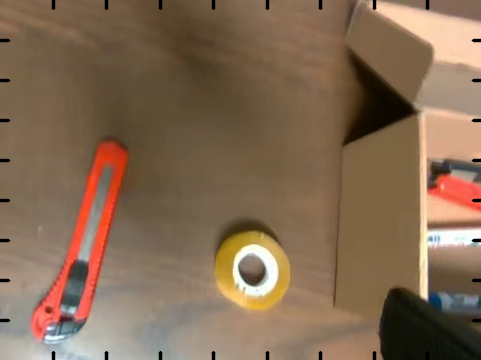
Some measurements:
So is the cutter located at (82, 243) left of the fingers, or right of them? left
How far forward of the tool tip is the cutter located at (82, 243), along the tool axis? 0.172 m
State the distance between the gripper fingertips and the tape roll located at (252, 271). 0.240 m
